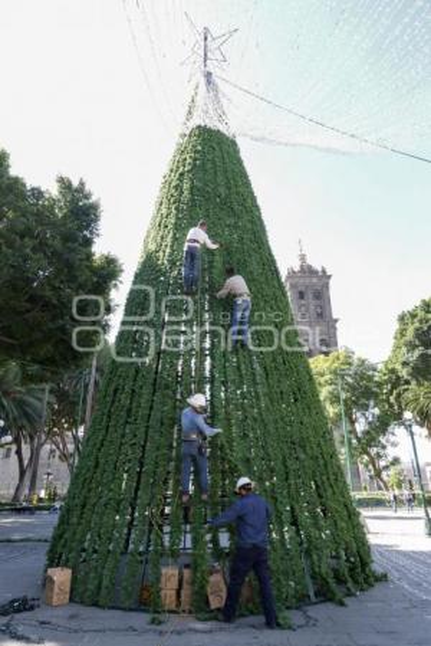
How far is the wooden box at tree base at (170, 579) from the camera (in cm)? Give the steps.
Edges: (169, 566), (169, 589)
Actual size ~ 28.0 cm
Size in pixels = 589 - 566 = 23 px
Focal length ~ 450 px
Distance = focal length * actual size / size in pixels = 450 * 28.0 / 23 = 547.8 cm
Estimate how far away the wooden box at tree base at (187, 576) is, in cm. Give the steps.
Edges: (186, 566), (184, 587)
Actual size ~ 25.8 cm
Size in pixels = sqrt((186 - 184)**2 + (587 - 566)**2) = 21 px
Distance = focal length * actual size / size in pixels = 450 * 25.8 / 21 = 552.9 cm
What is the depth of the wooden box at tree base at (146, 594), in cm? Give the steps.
Edges: (146, 583), (145, 606)
Actual size ~ 27.2 cm
Size in pixels = sqrt((146 - 145)**2 + (606 - 583)**2) = 23 px
Distance = focal length * actual size / size in pixels = 450 * 27.2 / 23 = 532.2 cm
